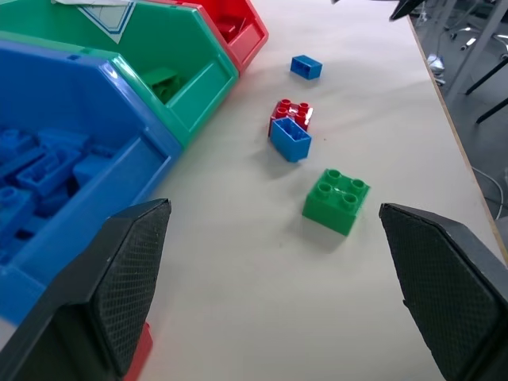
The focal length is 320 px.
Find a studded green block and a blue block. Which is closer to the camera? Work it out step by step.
Studded green block: pixel (334, 202), depth: about 19.1 cm
Blue block: pixel (290, 138), depth: about 23.0 cm
Compare the depths: 19.1 < 23.0
Closer: studded green block
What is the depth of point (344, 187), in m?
0.201
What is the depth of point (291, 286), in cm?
16.8
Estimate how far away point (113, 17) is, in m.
0.266
